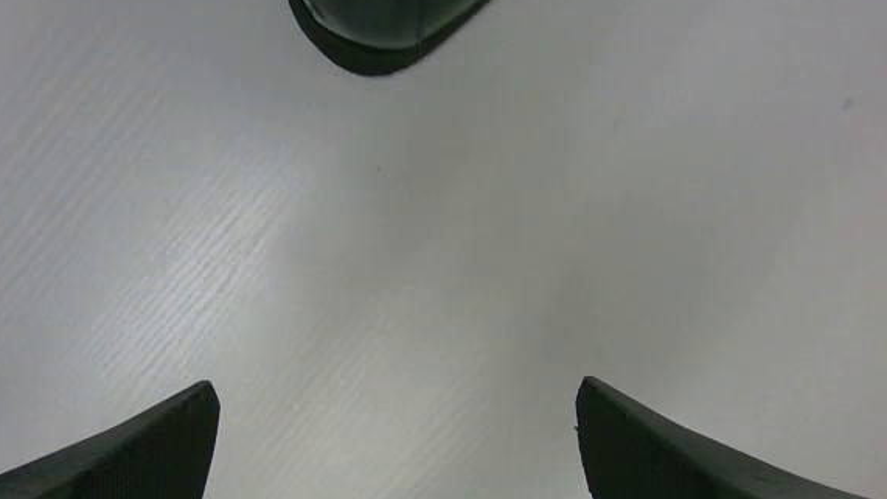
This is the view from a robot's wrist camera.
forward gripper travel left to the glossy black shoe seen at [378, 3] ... 0.124 metres
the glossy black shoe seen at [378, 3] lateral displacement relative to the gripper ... left: 0.005 metres
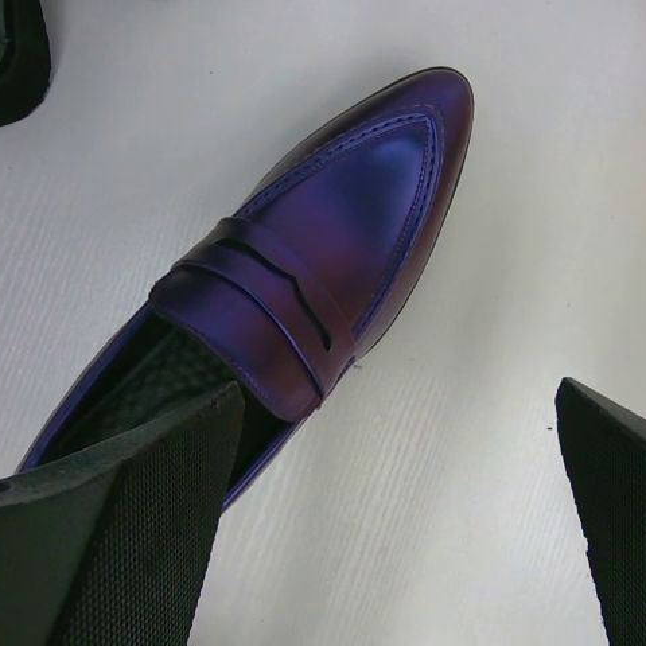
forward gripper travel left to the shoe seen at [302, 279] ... 0.074 metres
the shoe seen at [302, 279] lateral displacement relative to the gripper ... left: 0.039 metres
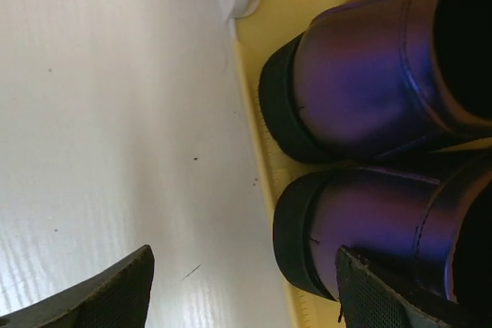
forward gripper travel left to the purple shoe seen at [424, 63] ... 0.031 metres
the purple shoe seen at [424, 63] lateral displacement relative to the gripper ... right: 0.060 metres
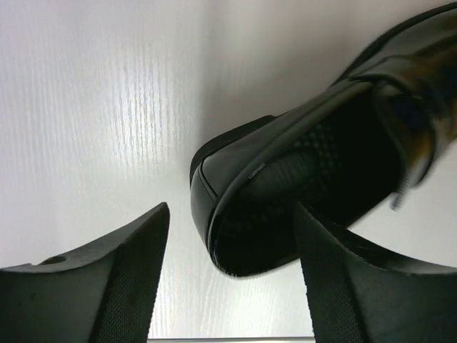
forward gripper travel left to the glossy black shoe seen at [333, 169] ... 0.067 metres
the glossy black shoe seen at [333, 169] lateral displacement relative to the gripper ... right: 0.085 metres
